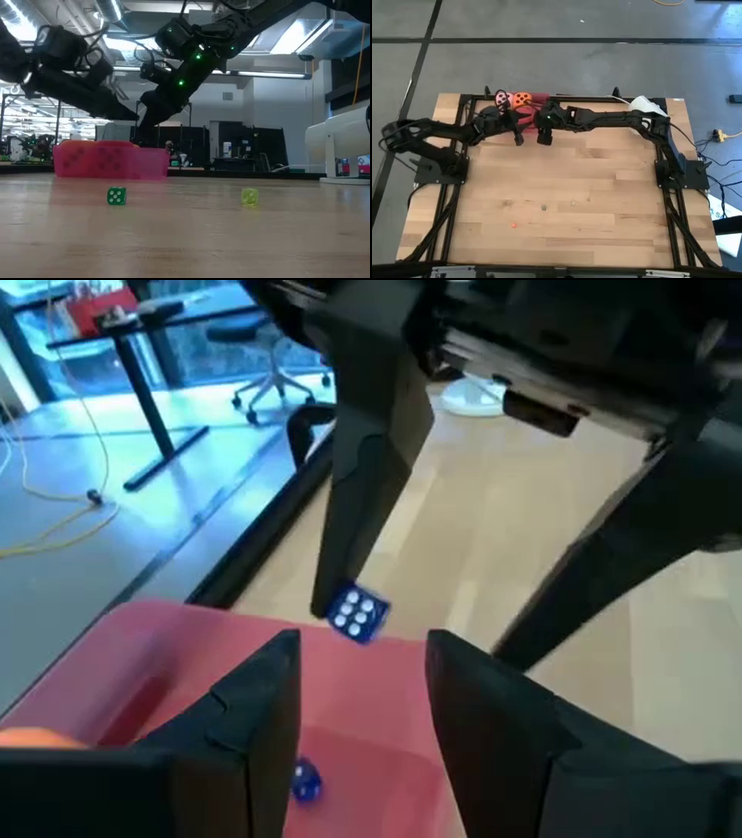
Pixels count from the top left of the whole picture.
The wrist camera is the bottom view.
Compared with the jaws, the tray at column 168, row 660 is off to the left.
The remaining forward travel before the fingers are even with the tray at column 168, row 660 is 0.141 m.
